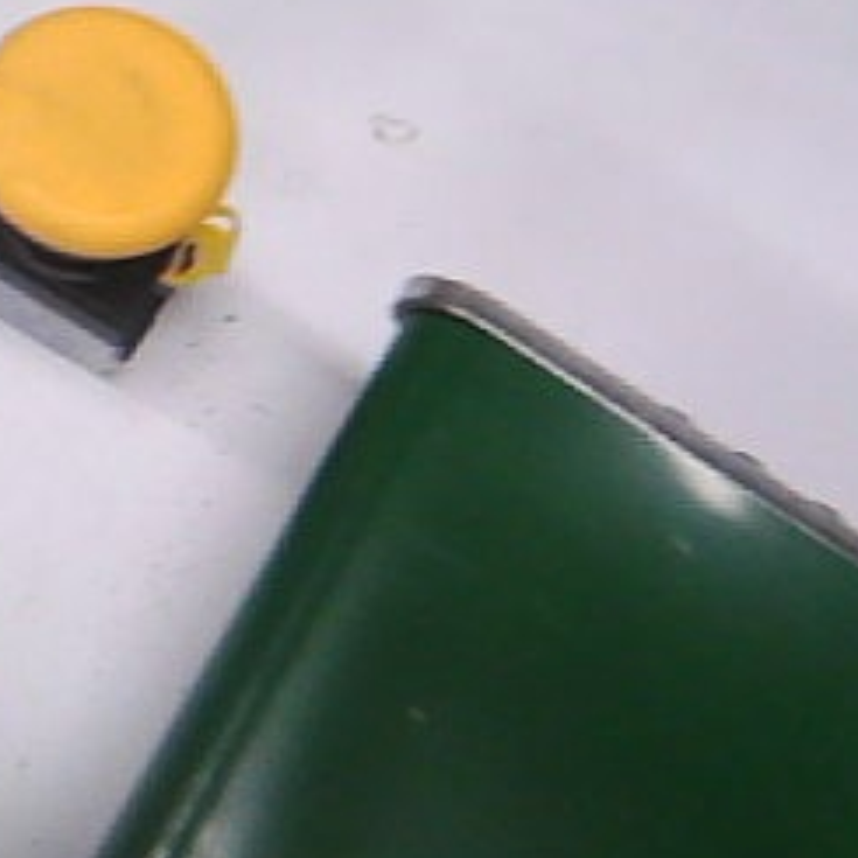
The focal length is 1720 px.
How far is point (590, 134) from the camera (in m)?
0.351
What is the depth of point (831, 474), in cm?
34.2
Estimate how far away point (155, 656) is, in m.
0.292
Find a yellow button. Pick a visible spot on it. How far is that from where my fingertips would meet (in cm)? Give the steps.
Where the fingertips would meet: at (505, 735), depth ≈ 11.6 cm
Yellow button: at (99, 113), depth ≈ 24.5 cm
Ahead = object depth - fingertip depth = 24.5 - 11.6 = 12.9 cm
Right of the fingertips ≈ -5.8 cm
Down from the fingertips ≈ -5.2 cm
Distance = sqrt(ahead^2 + right^2 + down^2) = sqrt(12.9^2 + (-5.8)^2 + (-5.2)^2) = 15.1 cm
